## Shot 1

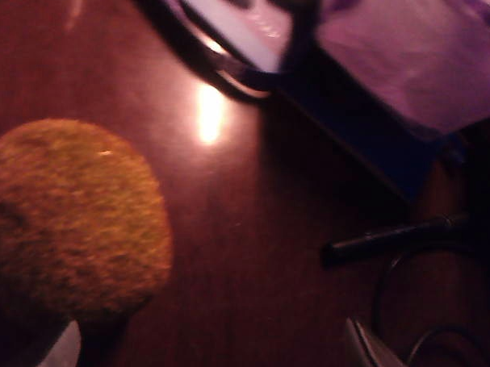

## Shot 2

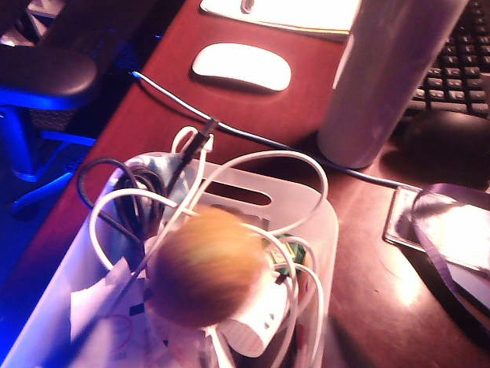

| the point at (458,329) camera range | 0.273 meters |
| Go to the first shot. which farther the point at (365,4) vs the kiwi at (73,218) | the point at (365,4) |
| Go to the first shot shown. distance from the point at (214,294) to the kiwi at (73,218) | 0.082 meters |
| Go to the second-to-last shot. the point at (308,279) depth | 0.188 meters |
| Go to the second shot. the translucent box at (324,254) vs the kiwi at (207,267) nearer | the kiwi |
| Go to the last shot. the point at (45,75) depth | 0.394 meters |
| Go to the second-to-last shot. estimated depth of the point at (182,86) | 0.192 meters |
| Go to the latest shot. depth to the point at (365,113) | 0.293 meters |
